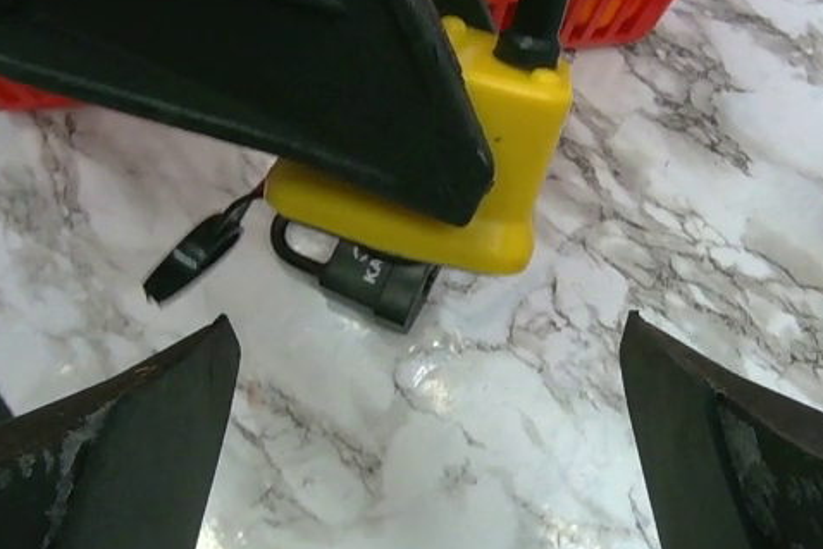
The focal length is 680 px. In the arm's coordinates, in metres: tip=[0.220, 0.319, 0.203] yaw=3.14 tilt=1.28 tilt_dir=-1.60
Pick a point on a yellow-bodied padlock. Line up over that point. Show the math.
Yellow-bodied padlock: at (515, 73)
Spot straight below the gripper: (419, 452)
Offset right in the image ≈ 0.013 m
Offset up in the image ≈ 0.025 m
Image right, in the arm's axes = (cos(yaw), sin(yaw)) = (cos(3.14), sin(3.14)) = (-1.000, 0.002)
Image up, in the arm's axes = (-sin(yaw), cos(yaw)) = (-0.002, -1.000)
Move = offset right * image right + offset up * image up = 0.013 * (-1.000, 0.002) + 0.025 * (-0.002, -1.000) = (-0.013, -0.025) m
Goal = tip + move = (0.220, 0.319) + (-0.013, -0.025) = (0.207, 0.294) m
Length of the move = sqrt((-0.013)^2 + (-0.025)^2) = 0.028 m
Already lined up (within 0.02 m)? 0.028 >= 0.02, so no
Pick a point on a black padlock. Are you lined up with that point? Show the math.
Black padlock: at (389, 284)
Spot straight below the gripper: (419, 452)
Offset right in the image ≈ -0.014 m
Offset up in the image ≈ 0.073 m
Image right, in the arm's axes = (cos(yaw), sin(yaw)) = (cos(3.14), sin(3.14)) = (-1.000, 0.002)
Image up, in the arm's axes = (-sin(yaw), cos(yaw)) = (-0.002, -1.000)
Move = offset right * image right + offset up * image up = -0.014 * (-1.000, 0.002) + 0.073 * (-0.002, -1.000) = (0.014, -0.073) m
Goal = tip + move = (0.220, 0.319) + (0.014, -0.073) = (0.234, 0.246) m
Length of the move = sqrt(0.014^2 + (-0.073)^2) = 0.074 m
Lined up (within 0.02 m)? 0.074 >= 0.02, so no
